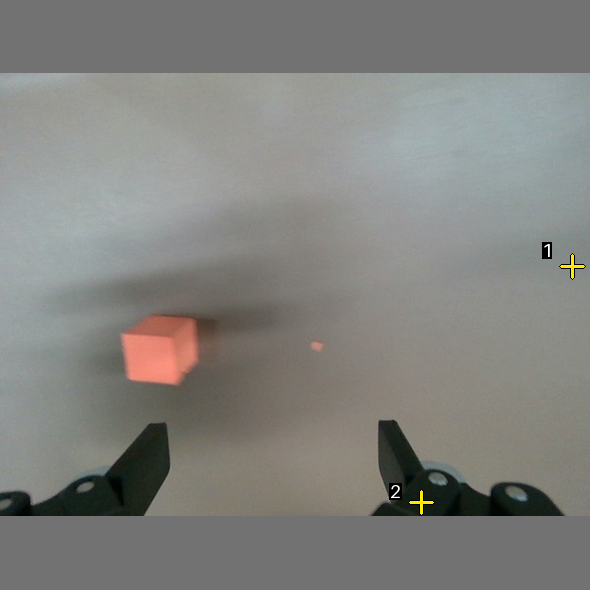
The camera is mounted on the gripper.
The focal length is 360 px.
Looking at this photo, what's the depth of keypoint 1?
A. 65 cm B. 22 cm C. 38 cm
C. 38 cm
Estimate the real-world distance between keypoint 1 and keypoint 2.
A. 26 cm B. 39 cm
B. 39 cm
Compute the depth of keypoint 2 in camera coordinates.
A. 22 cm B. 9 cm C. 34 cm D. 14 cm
B. 9 cm
